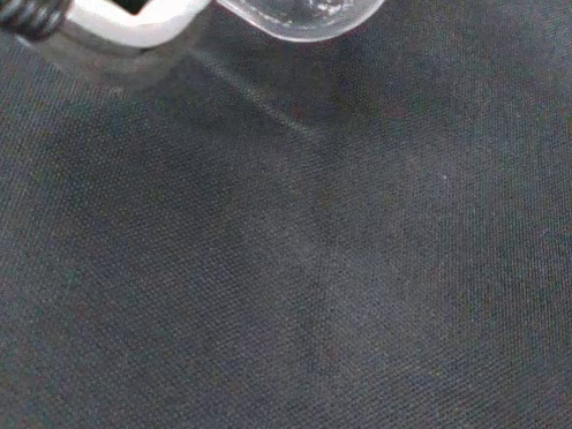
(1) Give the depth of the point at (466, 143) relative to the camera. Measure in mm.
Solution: 155 mm from the camera.
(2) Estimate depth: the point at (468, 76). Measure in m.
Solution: Estimated at 0.164 m.
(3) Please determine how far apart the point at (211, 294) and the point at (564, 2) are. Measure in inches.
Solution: Approximately 4.9 in.
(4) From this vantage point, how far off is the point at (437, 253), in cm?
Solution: Somewhere near 14.0 cm.
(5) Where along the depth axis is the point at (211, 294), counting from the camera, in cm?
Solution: Somewhere near 12.4 cm.
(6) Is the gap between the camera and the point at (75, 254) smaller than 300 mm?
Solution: Yes.
